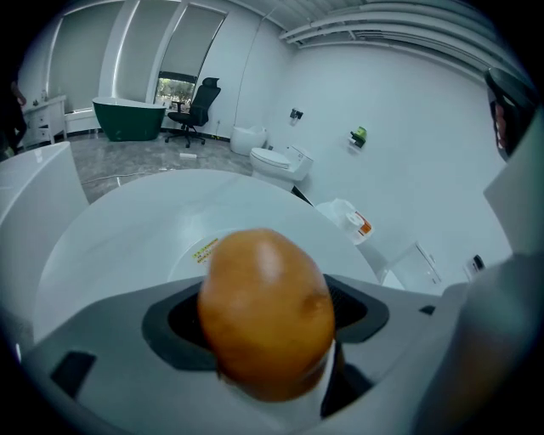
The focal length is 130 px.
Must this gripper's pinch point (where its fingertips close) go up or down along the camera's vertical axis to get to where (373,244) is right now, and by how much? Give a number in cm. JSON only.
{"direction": "down", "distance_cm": 24.6}

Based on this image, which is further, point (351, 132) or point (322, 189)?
point (322, 189)

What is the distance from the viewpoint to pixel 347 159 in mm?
1283

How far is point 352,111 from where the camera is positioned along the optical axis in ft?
3.683

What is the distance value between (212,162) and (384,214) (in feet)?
6.954

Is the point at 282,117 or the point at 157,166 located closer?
the point at 157,166

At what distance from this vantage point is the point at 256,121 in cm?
240.6

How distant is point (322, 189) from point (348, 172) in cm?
38.0

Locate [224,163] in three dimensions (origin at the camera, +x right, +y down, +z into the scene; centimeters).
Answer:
(-68.6, -74.6, 170.5)

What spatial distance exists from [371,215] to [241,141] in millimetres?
2215

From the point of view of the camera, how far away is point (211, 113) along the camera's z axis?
1928mm

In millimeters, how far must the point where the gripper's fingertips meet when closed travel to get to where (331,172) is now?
1630

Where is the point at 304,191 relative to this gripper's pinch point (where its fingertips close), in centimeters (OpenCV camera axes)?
(45.1, -39.5, 167.7)

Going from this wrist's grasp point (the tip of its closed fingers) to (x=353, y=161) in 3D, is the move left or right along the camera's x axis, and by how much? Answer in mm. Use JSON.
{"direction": "right", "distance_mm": 889}

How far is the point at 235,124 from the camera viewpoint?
2.286m

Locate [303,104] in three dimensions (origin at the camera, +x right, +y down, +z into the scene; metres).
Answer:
(0.491, -1.742, 1.619)

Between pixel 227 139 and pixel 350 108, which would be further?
pixel 227 139

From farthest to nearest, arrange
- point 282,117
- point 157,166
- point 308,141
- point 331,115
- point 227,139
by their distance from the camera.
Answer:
1. point 227,139
2. point 282,117
3. point 308,141
4. point 331,115
5. point 157,166

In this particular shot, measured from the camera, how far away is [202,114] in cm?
148.6

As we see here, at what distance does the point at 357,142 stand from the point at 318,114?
0.774 meters

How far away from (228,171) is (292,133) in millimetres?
1197

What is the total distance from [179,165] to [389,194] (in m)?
2.261

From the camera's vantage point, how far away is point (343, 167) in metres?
1.325

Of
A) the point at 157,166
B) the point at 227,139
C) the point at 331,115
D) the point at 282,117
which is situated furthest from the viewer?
the point at 227,139

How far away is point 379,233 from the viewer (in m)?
1.064

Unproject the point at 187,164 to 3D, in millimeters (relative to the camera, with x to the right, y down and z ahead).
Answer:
(-1025, -615, 1320)

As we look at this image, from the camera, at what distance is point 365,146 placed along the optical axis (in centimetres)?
110.5
